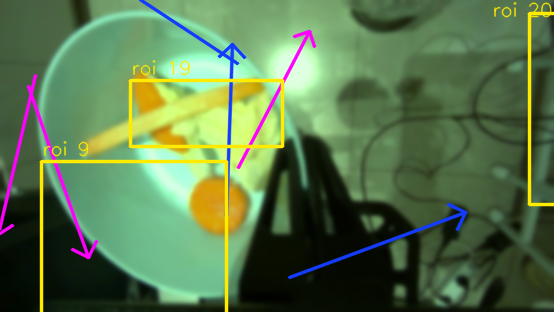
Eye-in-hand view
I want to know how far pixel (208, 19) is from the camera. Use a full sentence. The estimated depth of pixel (208, 19) from the camera is 967 mm.
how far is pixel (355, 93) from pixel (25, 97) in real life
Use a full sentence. The segment joining pixel (25, 97) and pixel (355, 93) has a length of 1026 mm.
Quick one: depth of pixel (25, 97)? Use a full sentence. From the viewpoint of this photo, pixel (25, 97) is 813 mm away.
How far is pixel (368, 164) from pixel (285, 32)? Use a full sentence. The Euclidean distance from pixel (368, 164) to pixel (285, 32) measures 547 mm.
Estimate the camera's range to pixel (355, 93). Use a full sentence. The distance from the camera to pixel (355, 93) comes out to 952 mm.
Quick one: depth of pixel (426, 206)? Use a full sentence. In this image, the depth of pixel (426, 206) is roughly 1014 mm.
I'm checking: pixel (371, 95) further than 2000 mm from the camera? no
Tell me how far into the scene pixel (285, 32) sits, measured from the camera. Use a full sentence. The distance from the camera to pixel (285, 32) is 940 mm.
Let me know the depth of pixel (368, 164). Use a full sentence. The camera is separated from pixel (368, 164) by 1010 mm.
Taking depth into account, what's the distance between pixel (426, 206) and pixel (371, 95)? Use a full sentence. Going straight from pixel (426, 206) to pixel (371, 95) covers 456 mm.
